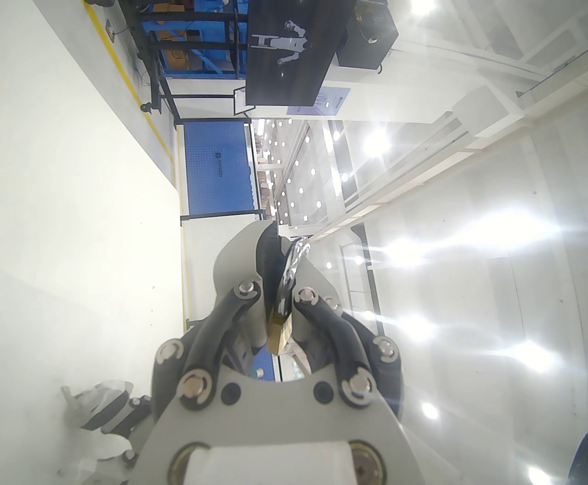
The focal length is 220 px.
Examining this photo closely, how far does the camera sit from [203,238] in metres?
3.080

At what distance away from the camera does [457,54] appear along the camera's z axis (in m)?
3.069

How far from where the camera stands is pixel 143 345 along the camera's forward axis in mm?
371

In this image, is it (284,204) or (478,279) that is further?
(284,204)

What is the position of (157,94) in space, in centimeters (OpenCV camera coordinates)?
(-124.6, -143.6, 205.2)

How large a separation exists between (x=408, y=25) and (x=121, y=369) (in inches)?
189.24

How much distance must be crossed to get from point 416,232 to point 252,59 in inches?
201.04

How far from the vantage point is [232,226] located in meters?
3.150

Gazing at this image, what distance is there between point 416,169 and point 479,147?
1174mm

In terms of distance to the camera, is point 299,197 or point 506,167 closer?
point 506,167

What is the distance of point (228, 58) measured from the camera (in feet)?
7.514

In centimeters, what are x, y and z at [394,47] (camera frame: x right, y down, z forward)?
(154.6, -276.3, 293.4)

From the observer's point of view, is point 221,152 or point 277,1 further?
point 221,152

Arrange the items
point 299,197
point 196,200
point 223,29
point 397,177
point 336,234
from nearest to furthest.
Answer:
point 223,29 < point 196,200 < point 397,177 < point 336,234 < point 299,197

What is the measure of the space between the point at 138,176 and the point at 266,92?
2.386m

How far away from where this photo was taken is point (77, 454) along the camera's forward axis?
0.614ft

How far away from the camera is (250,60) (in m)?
1.905

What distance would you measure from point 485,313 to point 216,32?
6.161 metres

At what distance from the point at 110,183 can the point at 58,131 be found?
0.342 ft

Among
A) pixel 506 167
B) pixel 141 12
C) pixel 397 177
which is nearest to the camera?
pixel 141 12

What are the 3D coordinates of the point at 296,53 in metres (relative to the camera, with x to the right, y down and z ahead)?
(0.098, -1.697, 1.912)

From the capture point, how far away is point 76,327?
21.9cm

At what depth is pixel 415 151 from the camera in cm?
486.2
